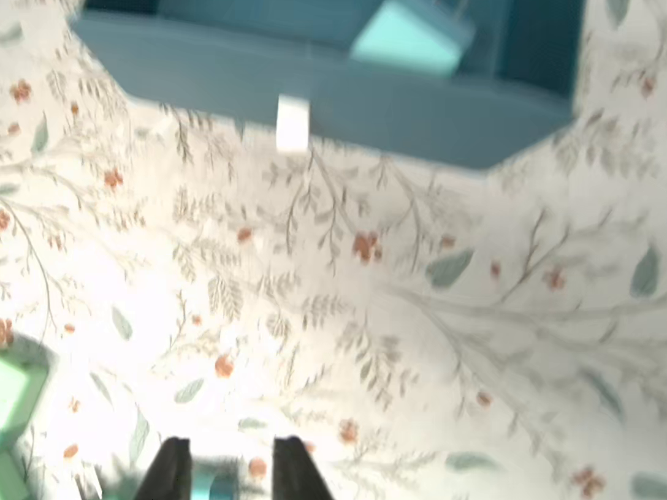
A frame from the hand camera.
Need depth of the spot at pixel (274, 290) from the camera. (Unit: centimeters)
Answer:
26.8 cm
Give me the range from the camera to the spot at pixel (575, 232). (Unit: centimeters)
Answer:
29.2 cm
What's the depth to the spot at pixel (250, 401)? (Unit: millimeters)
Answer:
256 mm
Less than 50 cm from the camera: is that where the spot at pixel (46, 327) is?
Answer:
yep
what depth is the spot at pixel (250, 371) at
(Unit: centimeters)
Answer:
25.9 cm
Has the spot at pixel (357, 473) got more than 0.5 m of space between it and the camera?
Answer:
nope
